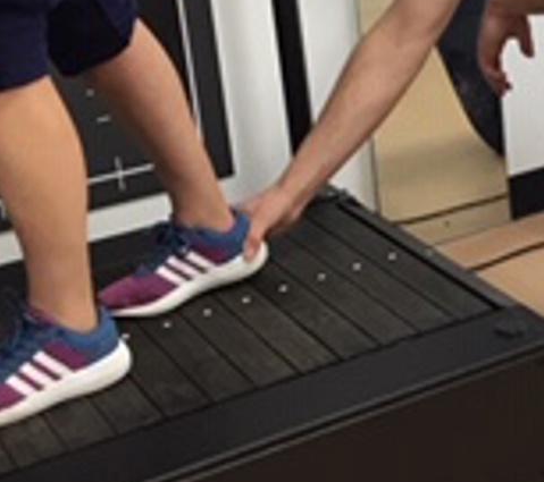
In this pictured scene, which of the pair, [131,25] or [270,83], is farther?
[270,83]

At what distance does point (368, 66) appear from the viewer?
1.72m

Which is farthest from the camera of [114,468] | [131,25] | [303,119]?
[303,119]

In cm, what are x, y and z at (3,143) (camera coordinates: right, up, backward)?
(-27, 10, -134)

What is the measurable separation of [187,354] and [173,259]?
6.6 inches

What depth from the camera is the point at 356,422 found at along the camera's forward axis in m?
1.34

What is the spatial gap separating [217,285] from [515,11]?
526 millimetres

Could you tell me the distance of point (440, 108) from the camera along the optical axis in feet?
7.20

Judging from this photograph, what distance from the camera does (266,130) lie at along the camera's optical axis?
2.14m

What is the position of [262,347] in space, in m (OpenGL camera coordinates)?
(-0.01, -0.12, -1.52)

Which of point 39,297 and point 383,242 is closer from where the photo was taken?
point 39,297

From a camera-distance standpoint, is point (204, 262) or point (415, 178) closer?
point (204, 262)

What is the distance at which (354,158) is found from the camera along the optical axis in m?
2.20

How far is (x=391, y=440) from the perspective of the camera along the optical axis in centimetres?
137

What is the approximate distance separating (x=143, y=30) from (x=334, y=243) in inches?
16.0

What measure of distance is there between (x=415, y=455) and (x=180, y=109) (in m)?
0.51

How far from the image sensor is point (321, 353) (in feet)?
4.86

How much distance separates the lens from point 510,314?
149cm

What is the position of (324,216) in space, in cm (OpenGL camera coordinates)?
(7, 4, -188)

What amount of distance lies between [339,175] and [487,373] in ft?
2.78

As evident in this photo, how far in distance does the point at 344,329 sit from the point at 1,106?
0.47 meters

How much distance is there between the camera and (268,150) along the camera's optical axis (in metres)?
2.16

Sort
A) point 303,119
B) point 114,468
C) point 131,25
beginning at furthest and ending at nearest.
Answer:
point 303,119
point 131,25
point 114,468
